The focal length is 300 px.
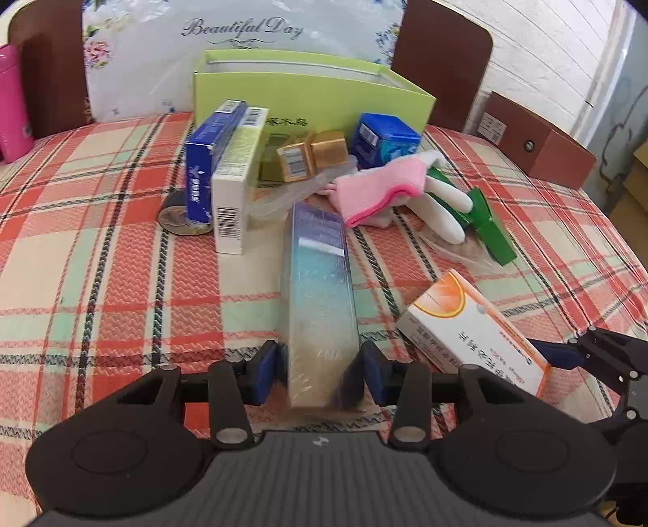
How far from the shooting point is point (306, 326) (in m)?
0.140

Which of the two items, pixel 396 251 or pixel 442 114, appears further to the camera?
pixel 442 114

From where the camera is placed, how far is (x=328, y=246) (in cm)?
18.0

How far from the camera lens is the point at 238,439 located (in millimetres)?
59

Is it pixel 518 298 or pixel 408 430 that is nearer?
pixel 408 430

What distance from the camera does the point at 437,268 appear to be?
23.5 cm

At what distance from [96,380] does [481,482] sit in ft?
0.583

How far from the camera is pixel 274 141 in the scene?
274 mm

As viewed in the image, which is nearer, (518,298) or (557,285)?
(518,298)

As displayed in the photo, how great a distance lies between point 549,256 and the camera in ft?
0.988

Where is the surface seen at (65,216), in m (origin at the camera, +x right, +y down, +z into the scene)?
(-0.228, -0.052, 0.194)

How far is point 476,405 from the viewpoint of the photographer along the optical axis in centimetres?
6.7

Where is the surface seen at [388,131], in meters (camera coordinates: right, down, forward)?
(0.069, -0.143, 0.272)

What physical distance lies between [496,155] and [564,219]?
174 mm

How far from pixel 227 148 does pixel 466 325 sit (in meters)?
0.193

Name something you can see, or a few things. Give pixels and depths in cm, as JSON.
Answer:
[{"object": "open green bin", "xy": [312, 93], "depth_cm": 26.9}, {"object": "plaid cloth", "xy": [101, 251], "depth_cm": 18.2}, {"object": "long blue box", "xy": [320, 292], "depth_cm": 15.6}, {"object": "pink-cuffed glove", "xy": [389, 191], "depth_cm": 20.0}]

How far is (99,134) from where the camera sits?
292 millimetres

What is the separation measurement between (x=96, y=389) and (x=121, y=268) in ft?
0.291
